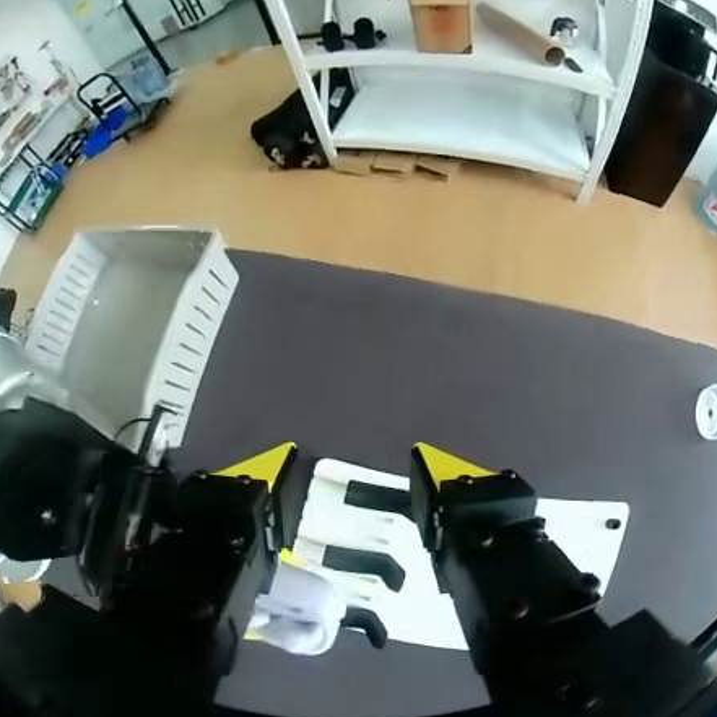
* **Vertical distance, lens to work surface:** 29.9 cm
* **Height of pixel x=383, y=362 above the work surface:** 0.0 cm
